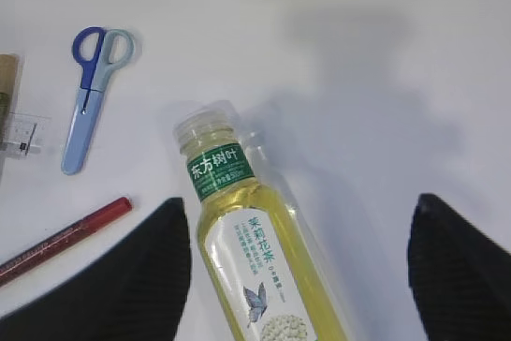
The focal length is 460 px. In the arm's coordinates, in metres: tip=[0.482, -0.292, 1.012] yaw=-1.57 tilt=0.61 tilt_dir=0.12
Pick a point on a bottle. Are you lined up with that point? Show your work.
Bottle: at (275, 301)
Where the gripper would land, going straight down: (316, 200)
Gap right in the picture ≈ -0.023 m
Gap up in the picture ≈ -0.056 m
Picture right, in the arm's axes = (cos(yaw), sin(yaw)) = (cos(-1.57), sin(-1.57)) = (0.001, -1.000)
Picture up, in the arm's axes = (-sin(yaw), cos(yaw)) = (1.000, 0.001)
Move = gap right * picture right + gap up * picture up = -0.023 * (0.001, -1.000) + (-0.056) * (1.000, 0.001) = (-0.056, 0.023) m
New position = tip + move = (0.482, -0.292) + (-0.056, 0.023) = (0.426, -0.269) m
Distance to move = sqrt((-0.056)^2 + 0.023^2) = 0.061 m
Lined up (within 0.02 m)? 0.061 >= 0.02, so no
